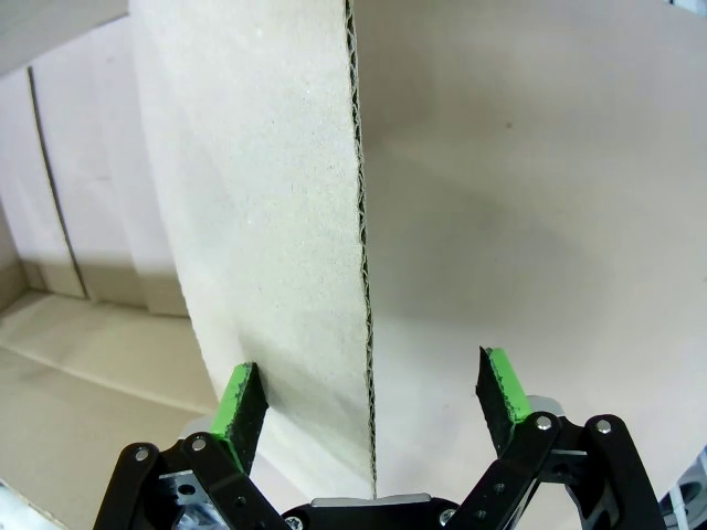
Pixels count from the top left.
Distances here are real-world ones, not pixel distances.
Now find how far the spot at pixel (x=475, y=334) is from the spot at pixel (x=101, y=272).
approx 32.9 cm
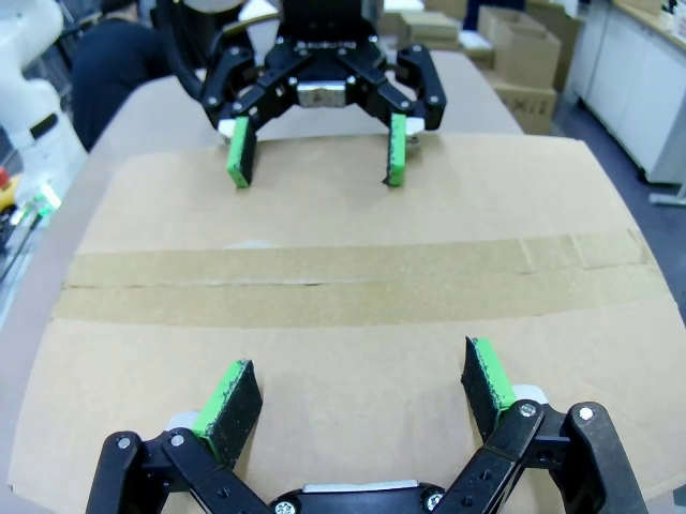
Now find how far the spot at pixel (x=462, y=157) is from the spot at pixel (x=393, y=256).
approx 9.4 cm
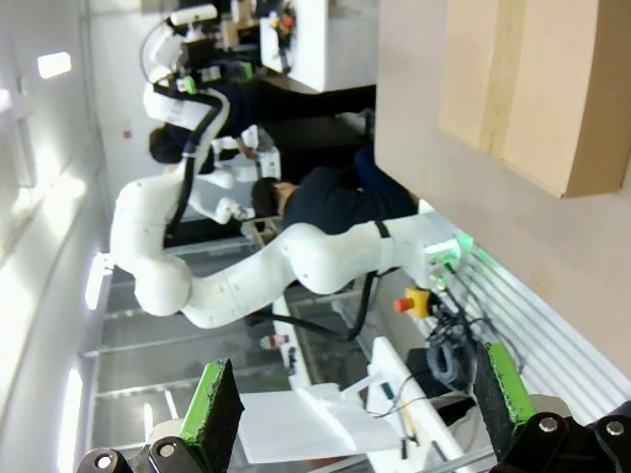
Now find how far the spot at pixel (x=610, y=69) is from the spot at pixel (x=3, y=360).
approx 263.5 cm
